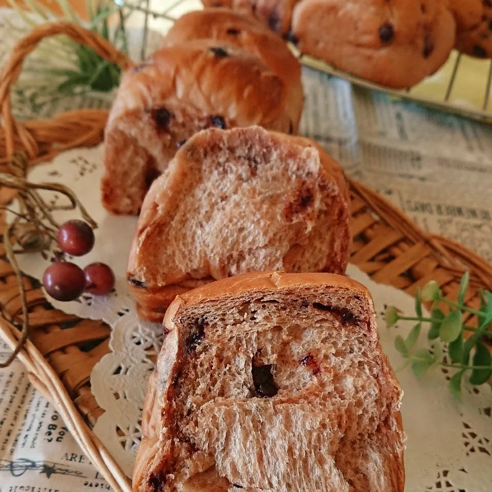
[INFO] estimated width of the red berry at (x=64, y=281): 1.6 cm
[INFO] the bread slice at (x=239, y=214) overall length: 8.8 cm
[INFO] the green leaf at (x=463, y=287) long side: 1.3 cm
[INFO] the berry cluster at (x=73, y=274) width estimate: 3.1 cm
